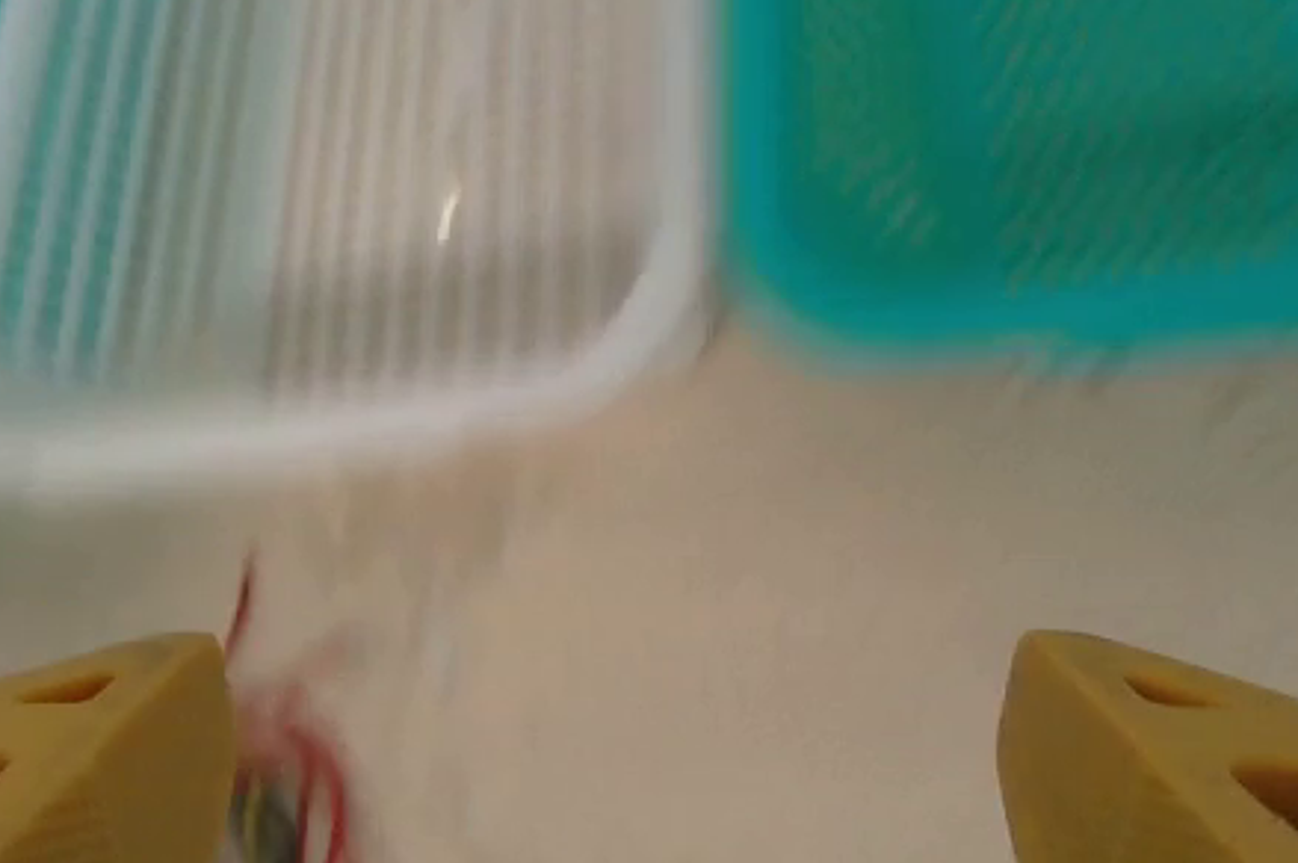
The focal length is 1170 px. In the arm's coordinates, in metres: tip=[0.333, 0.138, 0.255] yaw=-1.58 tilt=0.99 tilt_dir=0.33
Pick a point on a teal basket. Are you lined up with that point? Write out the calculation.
Teal basket: pixel (1195, 66)
Where the gripper would land if it went straight down: (1063, 768)
Error right in the image ≈ 0.064 m
Error up in the image ≈ 0.179 m
Image right, in the arm's axes = (cos(yaw), sin(yaw)) = (cos(-1.58), sin(-1.58)) = (-0.009, -1.000)
Image up, in the arm's axes = (-sin(yaw), cos(yaw)) = (1.000, -0.009)
Move = error right · image right + error up · image up = 0.064 · (-0.009, -1.000) + 0.179 · (1.000, -0.009) = (0.178, -0.066) m
Goal = tip + move = (0.333, 0.138) + (0.178, -0.066) = (0.511, 0.072) m
Length of the move = √(0.178² + (-0.066)²) = 0.190 m
Lined up (within 0.02 m)? 0.190 ≥ 0.02, so no
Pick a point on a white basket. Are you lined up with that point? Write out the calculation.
White basket: pixel (335, 184)
Where the gripper would land if it went straight down: (1063, 768)
Error right in the image ≈ -0.233 m
Error up in the image ≈ 0.211 m
Image right, in the arm's axes = (cos(yaw), sin(yaw)) = (cos(-1.58), sin(-1.58)) = (-0.009, -1.000)
Image up, in the arm's axes = (-sin(yaw), cos(yaw)) = (1.000, -0.009)
Move = error right · image right + error up · image up = -0.233 · (-0.009, -1.000) + 0.211 · (1.000, -0.009) = (0.213, 0.231) m
Goal = tip + move = (0.333, 0.138) + (0.213, 0.231) = (0.546, 0.369) m
Length of the move = √(0.213² + 0.231²) = 0.314 m
Lined up (within 0.02 m)? 0.314 ≥ 0.02, so no
